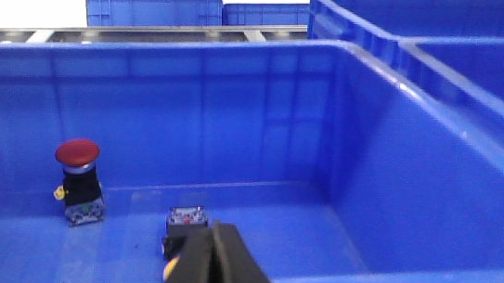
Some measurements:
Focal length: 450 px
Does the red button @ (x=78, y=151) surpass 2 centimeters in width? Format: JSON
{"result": true}
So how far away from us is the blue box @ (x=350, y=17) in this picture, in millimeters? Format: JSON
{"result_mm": 532}
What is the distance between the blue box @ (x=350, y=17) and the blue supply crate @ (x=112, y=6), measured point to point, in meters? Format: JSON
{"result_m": 0.84}
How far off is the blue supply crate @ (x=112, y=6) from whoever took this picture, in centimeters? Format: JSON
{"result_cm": 122}
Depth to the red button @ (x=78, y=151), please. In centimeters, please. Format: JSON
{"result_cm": 40}
